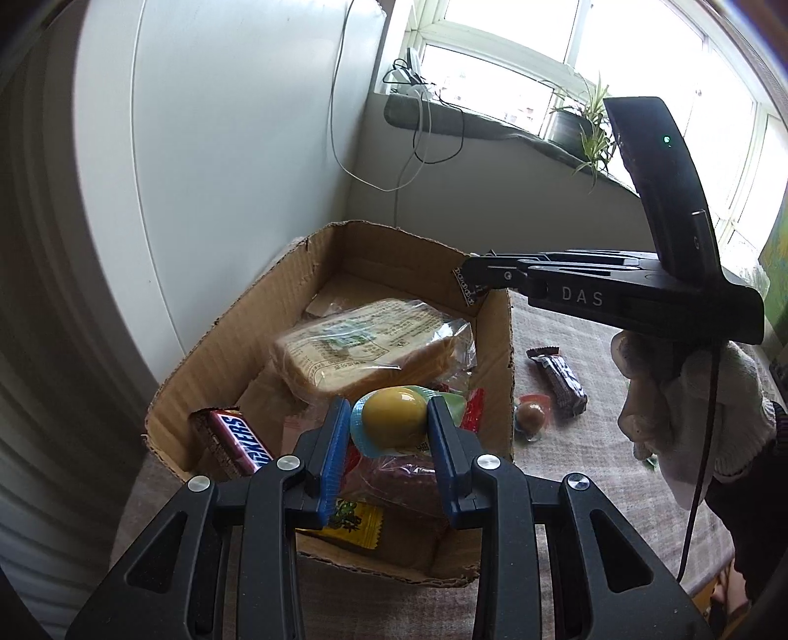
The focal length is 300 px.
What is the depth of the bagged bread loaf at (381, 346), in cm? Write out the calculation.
Physical span ≈ 12.0 cm
Edge pixels: (281, 375), (467, 322)
Apparent span = √((467 - 281)² + (375 - 322)²) = 193 px
Distance from the camera = focal length × physical span / apparent span = 300 × 12.0 / 193 = 18.7 cm
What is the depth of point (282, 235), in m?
0.353
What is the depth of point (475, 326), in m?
0.292
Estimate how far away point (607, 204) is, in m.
0.594
